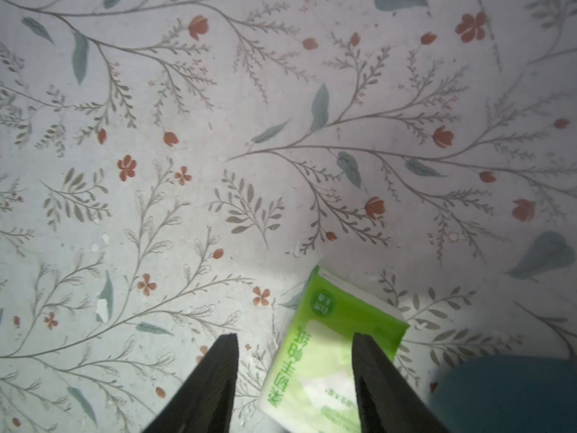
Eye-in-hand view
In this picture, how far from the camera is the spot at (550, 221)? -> roughly 0.126 m
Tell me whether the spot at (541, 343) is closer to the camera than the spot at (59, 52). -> yes
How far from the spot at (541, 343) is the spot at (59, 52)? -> roughly 0.369 m
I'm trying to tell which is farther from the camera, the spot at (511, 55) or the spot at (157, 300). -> the spot at (157, 300)
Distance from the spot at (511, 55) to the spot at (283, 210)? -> roughly 0.153 m
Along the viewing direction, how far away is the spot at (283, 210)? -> roughly 0.156 m
